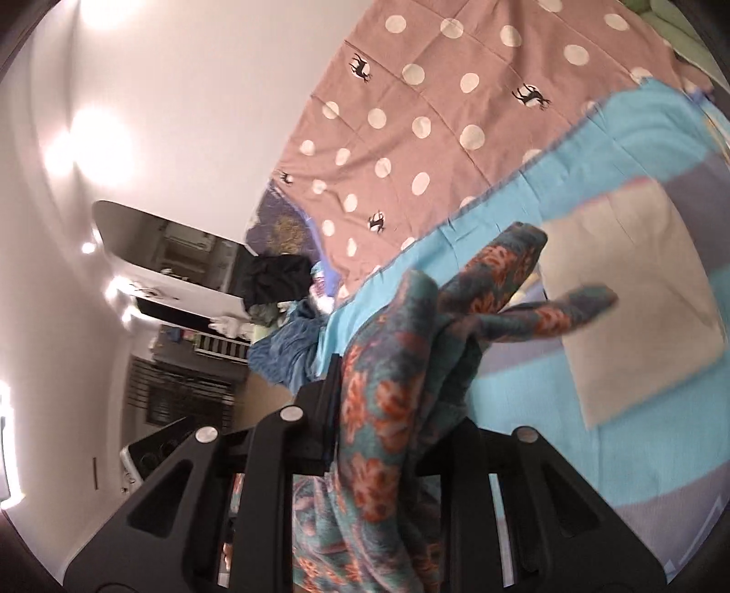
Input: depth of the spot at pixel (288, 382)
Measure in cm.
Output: Approximately 106.3cm.
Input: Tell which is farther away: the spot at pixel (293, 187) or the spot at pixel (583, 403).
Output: The spot at pixel (293, 187).
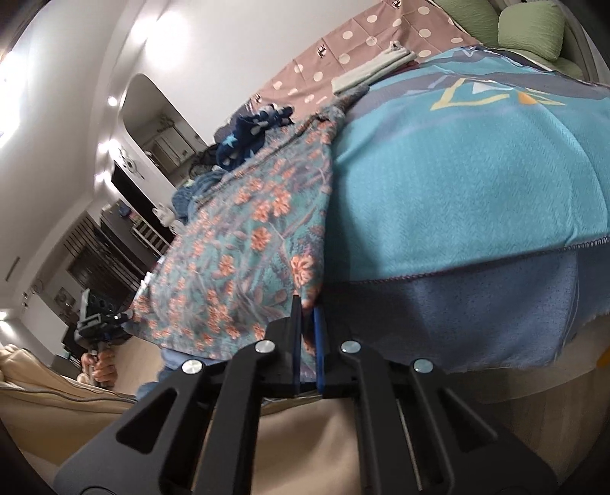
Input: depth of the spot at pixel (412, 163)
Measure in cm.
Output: Approximately 12.6cm.
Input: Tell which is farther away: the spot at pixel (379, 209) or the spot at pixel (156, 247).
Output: The spot at pixel (156, 247).
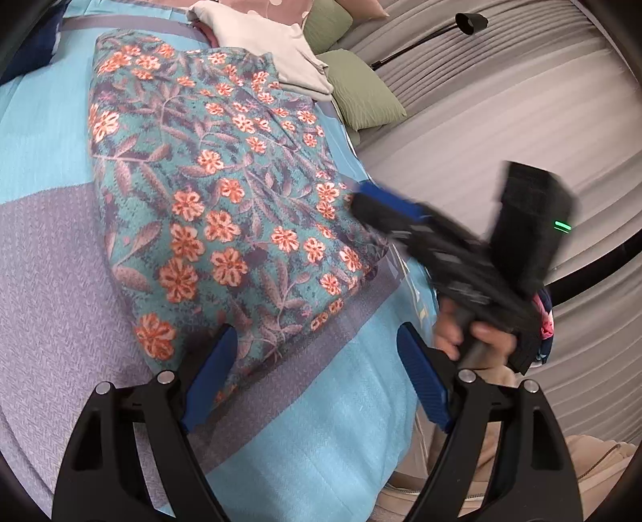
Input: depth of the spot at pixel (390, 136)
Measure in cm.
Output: Approximately 114.5cm.
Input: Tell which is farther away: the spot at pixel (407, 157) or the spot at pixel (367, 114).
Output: The spot at pixel (407, 157).
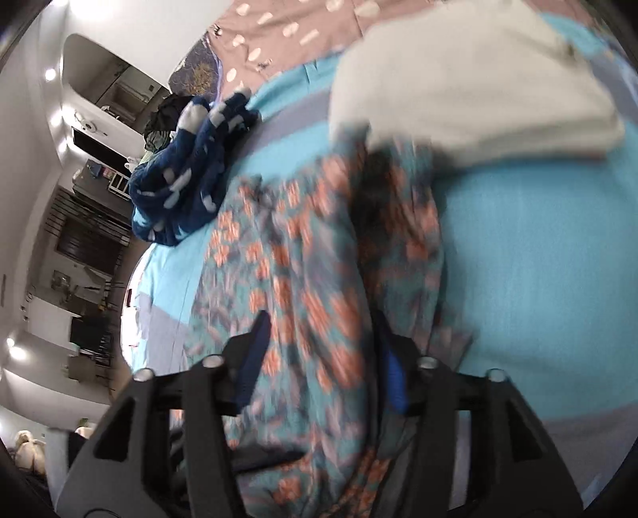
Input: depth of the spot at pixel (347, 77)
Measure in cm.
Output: Approximately 17.5cm.
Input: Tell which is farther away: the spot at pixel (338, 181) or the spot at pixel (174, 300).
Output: The spot at pixel (174, 300).
